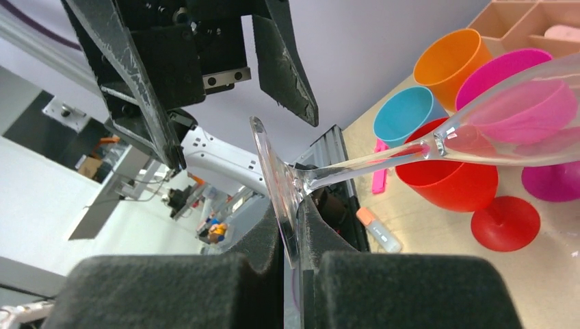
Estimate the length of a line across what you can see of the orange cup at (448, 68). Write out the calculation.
Physical size ≈ 8.6 cm
Endpoints: (432, 91), (475, 30)
Apparent size = √((475 - 432)² + (91 - 30)²) = 75 px
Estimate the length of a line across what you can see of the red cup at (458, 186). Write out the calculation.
Physical size ≈ 9.2 cm
Endpoints: (401, 179), (496, 191)
Apparent size = √((496 - 401)² + (191 - 179)²) = 96 px
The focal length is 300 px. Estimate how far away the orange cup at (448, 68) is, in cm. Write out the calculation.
Distance = focal length · physical size / apparent size = 300 · 8.6 / 75 = 34.4 cm
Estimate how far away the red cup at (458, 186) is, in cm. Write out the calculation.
Distance = focal length · physical size / apparent size = 300 · 9.2 / 96 = 28.8 cm
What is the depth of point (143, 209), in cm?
293.5
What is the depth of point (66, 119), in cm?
100.4
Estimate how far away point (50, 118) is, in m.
0.98
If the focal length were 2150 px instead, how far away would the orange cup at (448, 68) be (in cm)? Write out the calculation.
Distance = focal length · physical size / apparent size = 2150 · 8.6 / 75 = 246.5 cm
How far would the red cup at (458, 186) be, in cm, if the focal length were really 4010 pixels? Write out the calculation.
Distance = focal length · physical size / apparent size = 4010 · 9.2 / 96 = 384.3 cm
